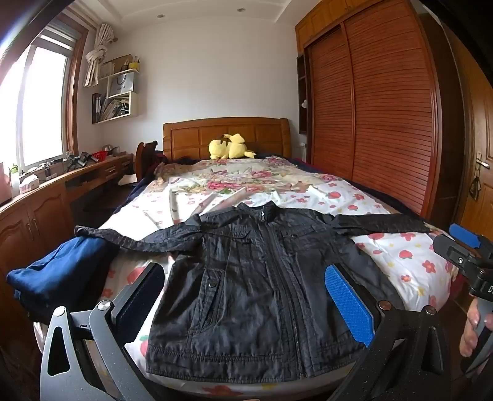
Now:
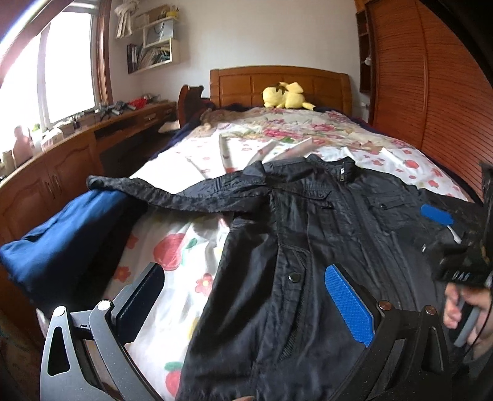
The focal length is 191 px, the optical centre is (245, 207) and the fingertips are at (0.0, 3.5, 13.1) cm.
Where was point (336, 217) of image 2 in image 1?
[252, 248]
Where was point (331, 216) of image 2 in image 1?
[248, 248]
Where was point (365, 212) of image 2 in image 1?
[276, 242]
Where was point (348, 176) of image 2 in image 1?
[268, 217]
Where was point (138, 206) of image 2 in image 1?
[113, 249]
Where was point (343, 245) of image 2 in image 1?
[251, 266]
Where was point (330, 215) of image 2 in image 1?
[247, 248]
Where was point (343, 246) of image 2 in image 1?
[251, 266]
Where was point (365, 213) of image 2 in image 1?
[276, 243]
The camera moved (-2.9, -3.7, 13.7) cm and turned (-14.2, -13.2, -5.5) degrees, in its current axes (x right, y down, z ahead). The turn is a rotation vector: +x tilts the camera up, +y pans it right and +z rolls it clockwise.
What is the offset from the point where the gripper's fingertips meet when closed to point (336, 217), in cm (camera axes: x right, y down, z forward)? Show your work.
Same point in image 1: (252, 248)
Lens distortion: too large to triangulate
Depth by eye ≈ 22.8 cm
Right of the camera ≈ 11.8 cm
Down from the camera ≈ 1.2 cm
From the fingertips = (right, down, depth) - fingertips = (11.8, 1.2, 22.8) - (0.0, 3.5, 13.1) = (11.8, -2.3, 9.7) cm
Is that point where the fingertips would close? no
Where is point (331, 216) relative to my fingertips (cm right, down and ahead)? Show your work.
Same point in image 1: (248, 248)
Lens distortion: too large to triangulate
Depth by eye ≈ 23.0 cm
Right of the camera ≈ 11.0 cm
Down from the camera ≈ 1.1 cm
From the fingertips = (right, down, depth) - fingertips = (11.0, 1.1, 23.0) - (0.0, 3.5, 13.1) = (11.0, -2.4, 9.9) cm
Is that point where the fingertips would close? no
